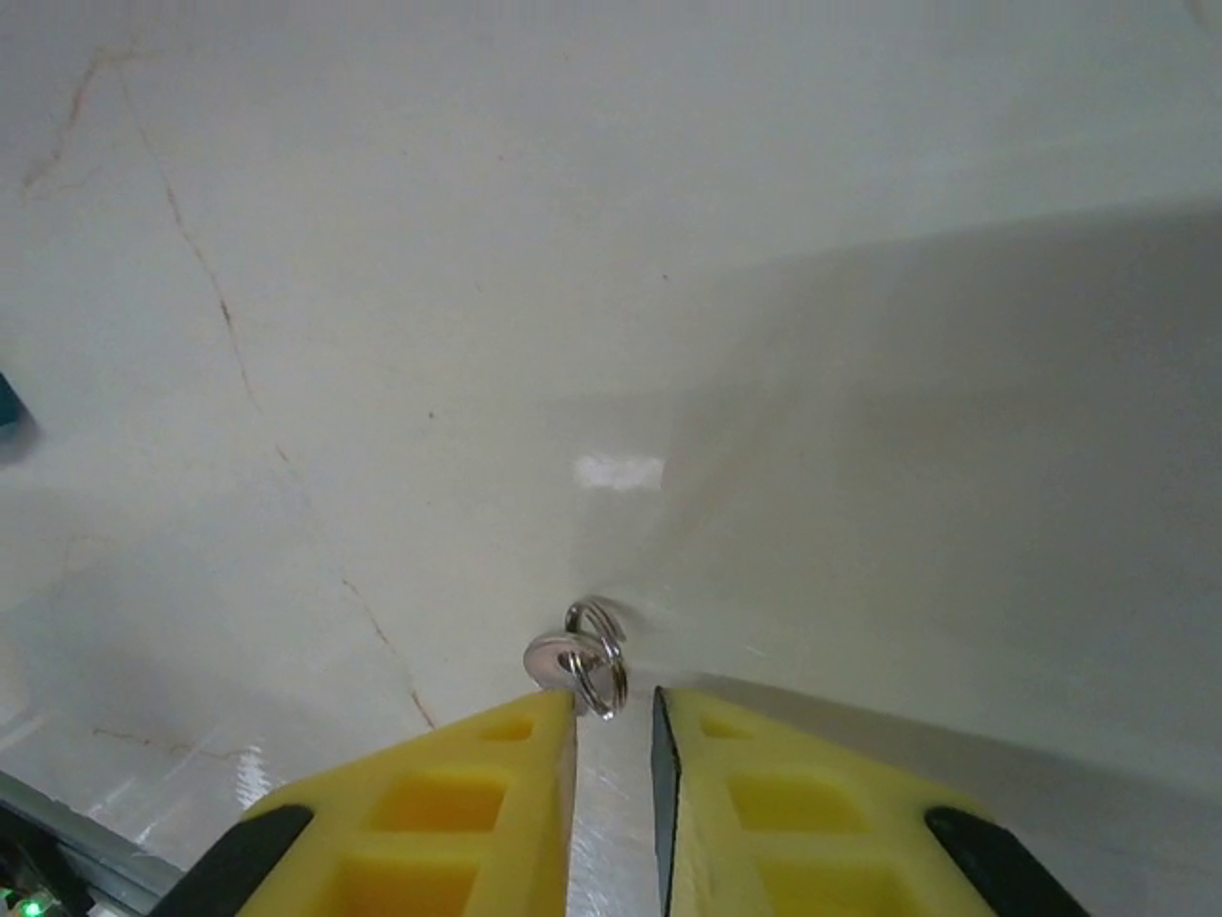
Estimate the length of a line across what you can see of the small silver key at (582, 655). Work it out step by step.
Physical span ~ 1.4 cm
Edges: (558, 630), (625, 701)
Apparent span = sqrt((625 - 558)**2 + (701 - 630)**2) = 98 px
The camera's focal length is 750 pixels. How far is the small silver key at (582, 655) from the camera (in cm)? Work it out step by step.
Distance = focal length * physical span / apparent span = 750 * 1.4 / 98 = 10.7 cm
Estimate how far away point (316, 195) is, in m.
0.09
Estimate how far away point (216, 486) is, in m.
0.13
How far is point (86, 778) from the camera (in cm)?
27.1
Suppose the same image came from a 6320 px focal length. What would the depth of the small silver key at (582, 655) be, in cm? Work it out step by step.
Distance = focal length * physical span / apparent span = 6320 * 1.4 / 98 = 90.3 cm
